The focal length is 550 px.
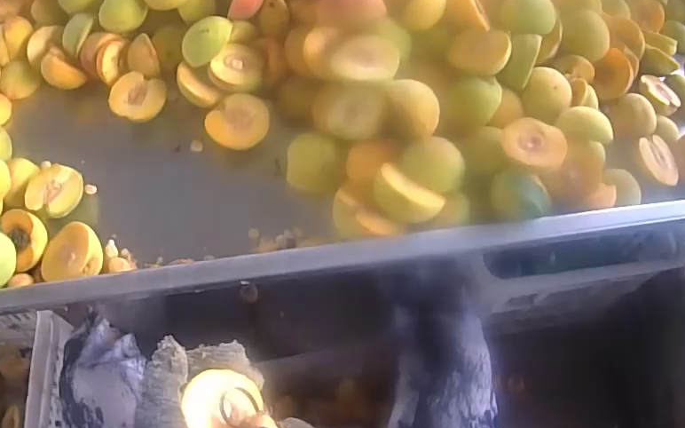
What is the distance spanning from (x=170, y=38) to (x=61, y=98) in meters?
0.162

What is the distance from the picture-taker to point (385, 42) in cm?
51.8

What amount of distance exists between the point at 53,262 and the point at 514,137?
0.444 meters

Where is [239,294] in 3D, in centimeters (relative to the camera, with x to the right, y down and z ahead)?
(-17.2, 13.4, 89.3)

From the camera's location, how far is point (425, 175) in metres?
0.492

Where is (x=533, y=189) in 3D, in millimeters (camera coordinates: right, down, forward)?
(178, -25, 487)

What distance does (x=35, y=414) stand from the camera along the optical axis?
0.533 m

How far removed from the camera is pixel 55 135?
22.85 inches

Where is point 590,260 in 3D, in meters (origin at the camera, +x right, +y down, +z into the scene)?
(0.354, 0.057, 0.720)

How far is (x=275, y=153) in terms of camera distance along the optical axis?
57.0cm

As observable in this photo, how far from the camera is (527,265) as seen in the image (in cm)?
66.6

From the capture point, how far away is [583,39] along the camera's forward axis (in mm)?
580

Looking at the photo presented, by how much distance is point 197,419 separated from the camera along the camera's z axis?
32.4cm

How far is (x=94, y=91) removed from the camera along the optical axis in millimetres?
596

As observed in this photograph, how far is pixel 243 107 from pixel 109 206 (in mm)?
174
